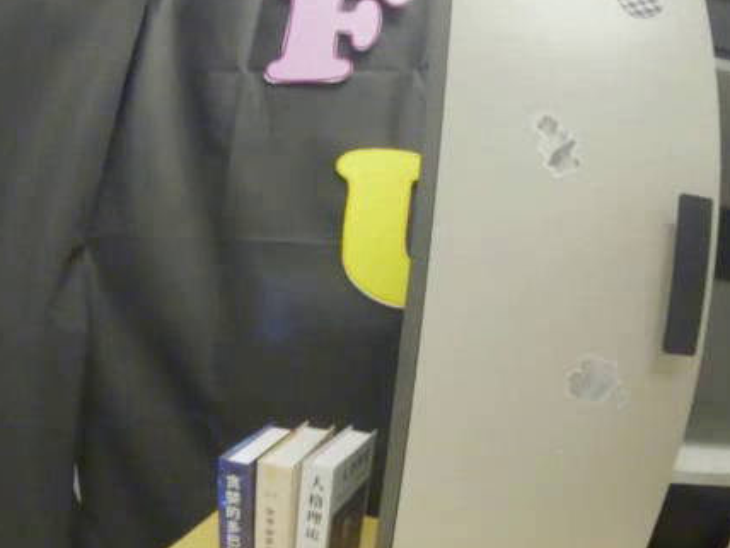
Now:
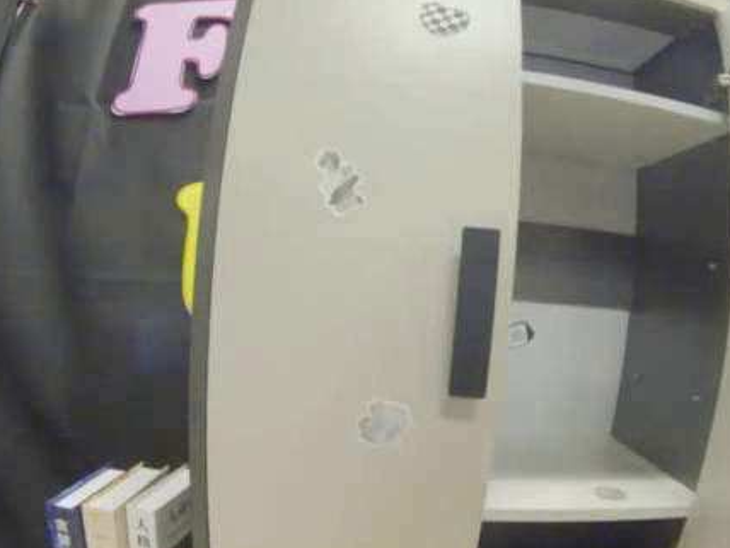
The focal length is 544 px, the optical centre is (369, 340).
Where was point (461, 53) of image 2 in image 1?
[658, 34]
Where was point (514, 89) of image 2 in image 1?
[709, 70]
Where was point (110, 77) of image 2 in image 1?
[260, 46]
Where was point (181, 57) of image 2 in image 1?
[333, 29]
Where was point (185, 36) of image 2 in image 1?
[335, 9]
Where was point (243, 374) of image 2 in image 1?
[459, 327]
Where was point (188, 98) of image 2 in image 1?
[343, 68]
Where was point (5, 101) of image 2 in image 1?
[151, 67]
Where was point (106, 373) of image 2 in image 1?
[259, 336]
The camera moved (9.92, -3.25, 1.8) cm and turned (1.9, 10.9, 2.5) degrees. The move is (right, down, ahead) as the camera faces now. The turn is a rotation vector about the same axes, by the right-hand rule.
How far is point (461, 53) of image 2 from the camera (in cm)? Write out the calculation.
Same point in image 1: (658, 34)
Lens distortion: too large to triangulate
Depth by eye ≈ 43.4 cm
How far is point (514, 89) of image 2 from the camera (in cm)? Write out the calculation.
Same point in image 1: (709, 70)
Lens distortion: too large to triangulate
Depth by eye ≈ 43.5 cm
